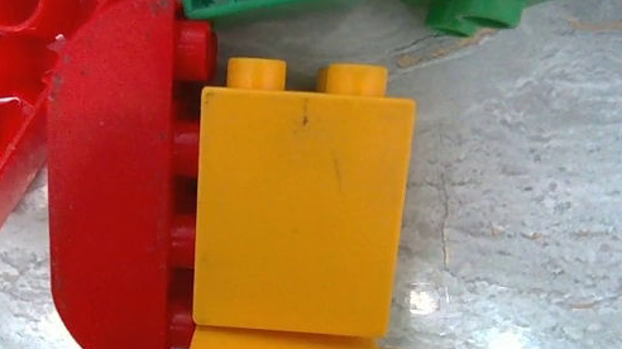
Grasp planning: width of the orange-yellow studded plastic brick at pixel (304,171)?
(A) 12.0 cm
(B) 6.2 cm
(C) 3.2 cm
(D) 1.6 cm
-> C
